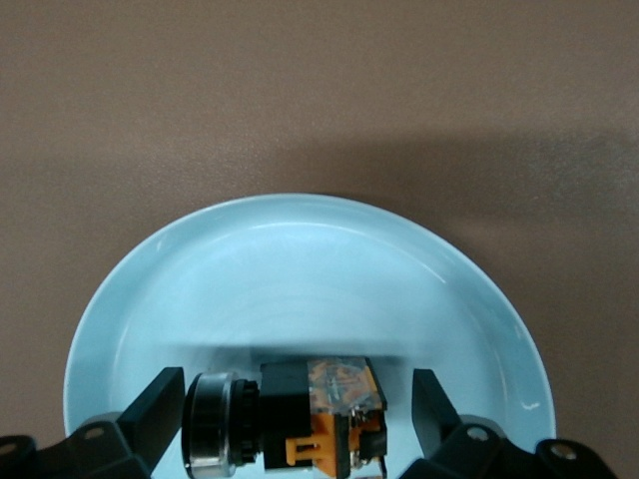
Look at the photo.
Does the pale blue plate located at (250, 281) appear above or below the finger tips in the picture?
Above
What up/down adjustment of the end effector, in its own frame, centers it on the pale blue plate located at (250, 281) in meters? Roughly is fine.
Up by 0.05 m
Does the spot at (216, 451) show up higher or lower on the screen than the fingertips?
Lower
